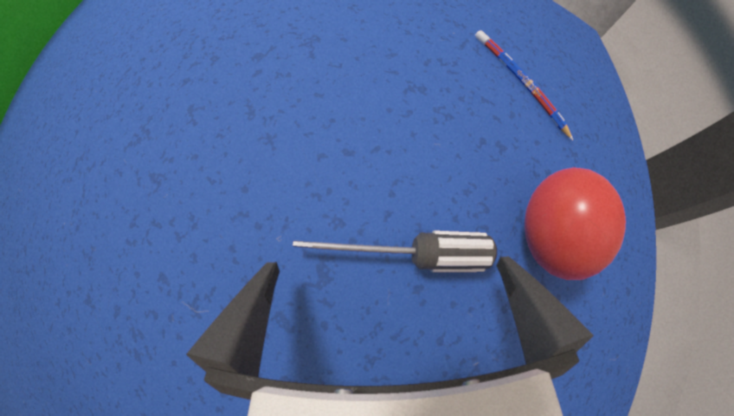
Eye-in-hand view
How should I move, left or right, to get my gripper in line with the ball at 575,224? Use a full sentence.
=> To reach the ball at 575,224, the hand has to go right.
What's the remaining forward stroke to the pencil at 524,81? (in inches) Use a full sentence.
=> Looking down the gripper's axis, the fingertips are behind the pencil at 524,81 by 5.2 in.
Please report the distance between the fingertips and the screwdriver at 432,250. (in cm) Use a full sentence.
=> Right now, the screwdriver at 432,250 is 2.3 cm from the gripper tips.
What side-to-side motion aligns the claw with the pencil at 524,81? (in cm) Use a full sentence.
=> The lateral shift required before the jaws line up with the pencil at 524,81 is 12.8 cm to the right.
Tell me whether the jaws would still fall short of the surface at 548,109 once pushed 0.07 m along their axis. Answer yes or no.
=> Yes.
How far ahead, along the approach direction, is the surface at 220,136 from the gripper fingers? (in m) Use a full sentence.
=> In the gripper's forward direction, the gap from the tips to the surface at 220,136 measures 0.070 m.
